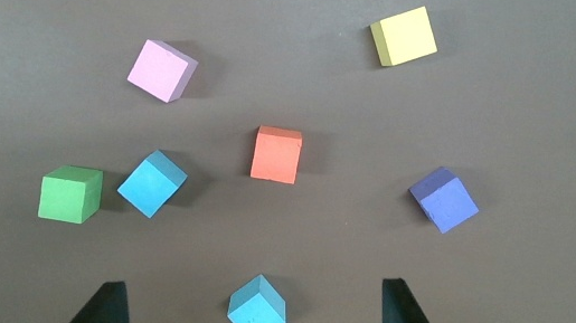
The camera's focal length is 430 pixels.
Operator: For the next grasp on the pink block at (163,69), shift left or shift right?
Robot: Left
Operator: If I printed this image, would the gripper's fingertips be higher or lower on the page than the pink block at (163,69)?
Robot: Lower
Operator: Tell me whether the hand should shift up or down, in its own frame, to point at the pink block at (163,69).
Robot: Up
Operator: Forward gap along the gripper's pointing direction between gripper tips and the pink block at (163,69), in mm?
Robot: 401 millimetres
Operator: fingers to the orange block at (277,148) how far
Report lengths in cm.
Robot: 40.5 centimetres
